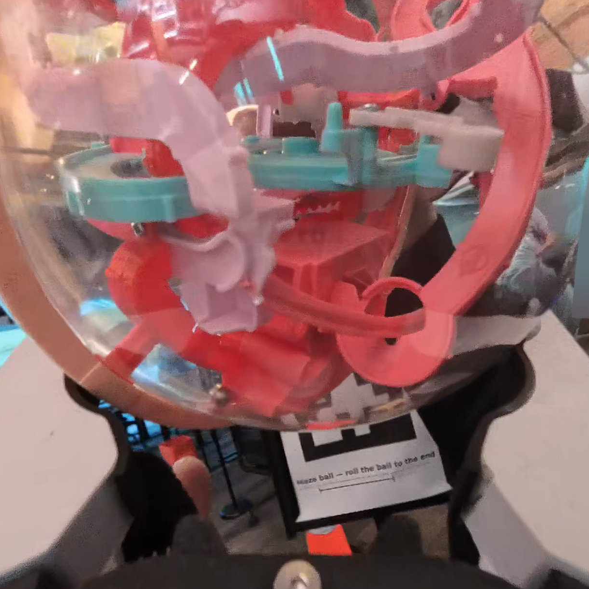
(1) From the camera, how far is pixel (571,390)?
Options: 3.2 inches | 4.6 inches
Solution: 3.2 inches
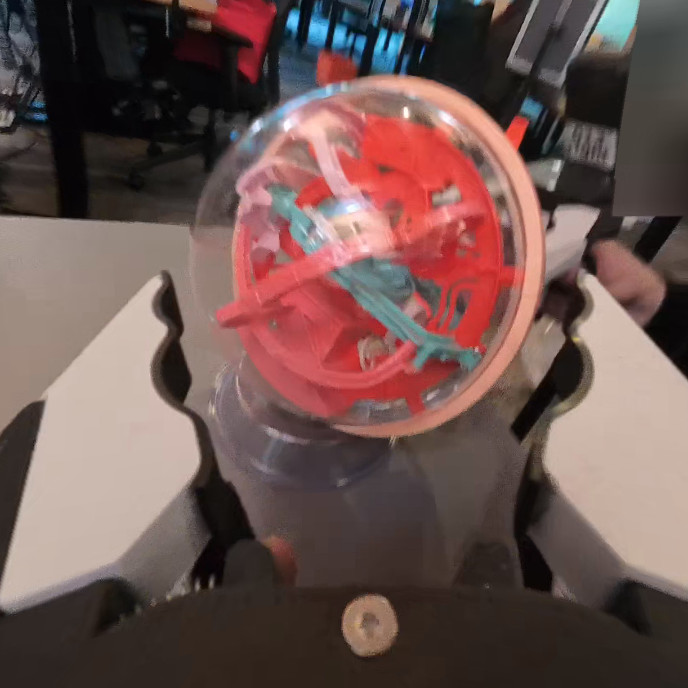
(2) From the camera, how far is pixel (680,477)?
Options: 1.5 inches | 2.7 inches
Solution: 2.7 inches
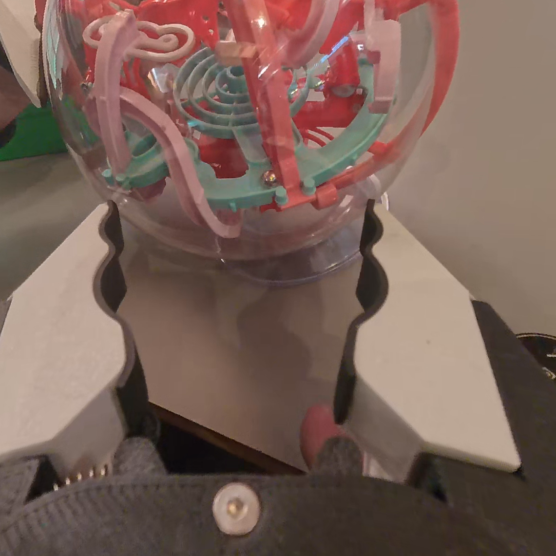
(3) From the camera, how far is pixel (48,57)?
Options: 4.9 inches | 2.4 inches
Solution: 4.9 inches
